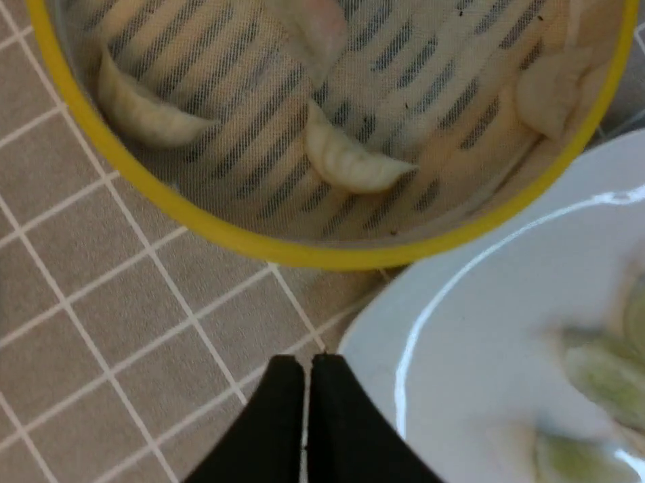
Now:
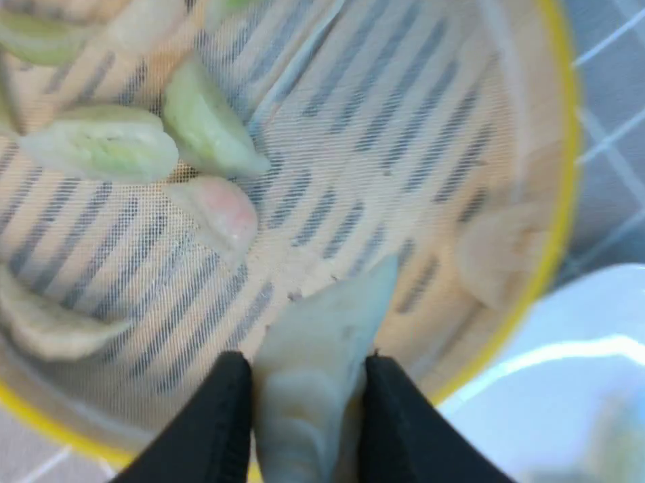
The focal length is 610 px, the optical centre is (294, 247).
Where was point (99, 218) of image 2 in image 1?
[195, 20]
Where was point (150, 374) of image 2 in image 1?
[231, 178]
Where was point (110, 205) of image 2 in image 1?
[208, 5]
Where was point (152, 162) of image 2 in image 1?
out of view
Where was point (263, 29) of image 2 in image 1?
out of view
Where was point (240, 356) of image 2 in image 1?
on the gripper
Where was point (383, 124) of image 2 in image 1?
out of view
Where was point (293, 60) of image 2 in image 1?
out of view
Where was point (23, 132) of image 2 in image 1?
out of view
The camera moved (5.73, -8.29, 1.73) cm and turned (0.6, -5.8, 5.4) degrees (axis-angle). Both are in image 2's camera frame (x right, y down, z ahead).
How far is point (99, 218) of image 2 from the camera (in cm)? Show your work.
In image 1: (195, 20)
Lens distortion: small
With the camera's turn undone = (195, 20) rotated by (-0.6, 5.8, -5.4) degrees = (238, 37)
Shift in y = 37 - 218 = -181 px
Pixels from centre = 37 - 247 = -210 px
Depth = (focal length * move down - pixels from centre * move ahead) / shift = (610 * (-8.29) - (-210) * 1.73) / (-181) = (-5056.9 - (-363.3)) / (-181) = -4693.6 / (-181) = 25.9 cm
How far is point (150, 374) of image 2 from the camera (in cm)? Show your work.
In image 1: (231, 178)
Lens distortion: small
With the camera's turn undone = (231, 178) rotated by (-0.6, 5.8, -5.4) degrees = (287, 188)
Shift in y = 188 - 374 = -186 px
Pixels from centre = 188 - 247 = -59 px
Depth = (focal length * move down - pixels from centre * move ahead) / shift = (610 * (-8.29) - (-59) * 1.73) / (-186) = (-5056.9 - (-102.07)) / (-186) = -4954.83 / (-186) = 26.6 cm
